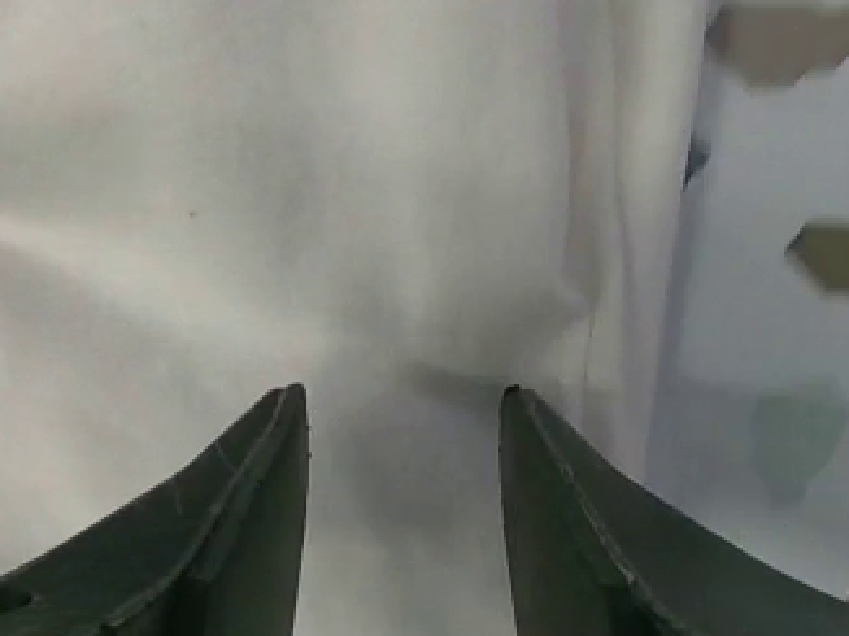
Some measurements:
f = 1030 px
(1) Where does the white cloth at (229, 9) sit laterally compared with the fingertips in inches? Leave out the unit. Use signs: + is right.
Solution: -1.0
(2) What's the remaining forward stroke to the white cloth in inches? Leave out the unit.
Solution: 2.0
